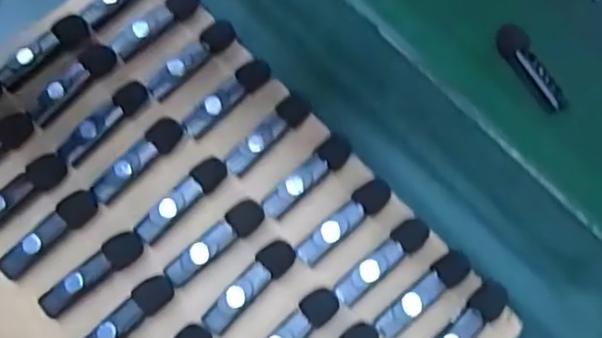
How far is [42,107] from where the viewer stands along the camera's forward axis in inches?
15.33

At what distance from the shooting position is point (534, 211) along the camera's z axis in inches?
15.06

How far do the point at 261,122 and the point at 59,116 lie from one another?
0.415 ft

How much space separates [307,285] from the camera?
14.40 inches

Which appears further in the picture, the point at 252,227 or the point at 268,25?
the point at 268,25

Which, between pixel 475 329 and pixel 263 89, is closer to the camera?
pixel 475 329

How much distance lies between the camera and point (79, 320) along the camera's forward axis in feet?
1.18

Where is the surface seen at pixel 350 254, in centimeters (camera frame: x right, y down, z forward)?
(2.9, 5.0, 36.8)

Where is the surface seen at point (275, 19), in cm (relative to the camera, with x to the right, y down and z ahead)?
(-1.8, -10.3, 43.1)

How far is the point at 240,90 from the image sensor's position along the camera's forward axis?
393 mm

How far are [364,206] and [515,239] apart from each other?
0.310 ft

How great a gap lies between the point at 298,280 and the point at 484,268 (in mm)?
111

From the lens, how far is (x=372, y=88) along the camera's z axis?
41.5cm

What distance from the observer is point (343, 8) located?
42.7 cm

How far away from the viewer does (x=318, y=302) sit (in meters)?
0.35

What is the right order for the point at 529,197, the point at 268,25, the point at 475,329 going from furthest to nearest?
the point at 268,25
the point at 529,197
the point at 475,329

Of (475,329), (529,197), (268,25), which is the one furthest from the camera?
(268,25)

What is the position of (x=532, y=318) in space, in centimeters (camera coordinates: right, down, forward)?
(13.4, 8.7, 36.2)

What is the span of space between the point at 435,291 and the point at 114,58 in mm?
247

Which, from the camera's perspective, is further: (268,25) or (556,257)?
(268,25)

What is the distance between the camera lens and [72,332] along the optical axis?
0.35 meters

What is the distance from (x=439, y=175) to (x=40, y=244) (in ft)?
0.81

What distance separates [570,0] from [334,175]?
22.8 cm
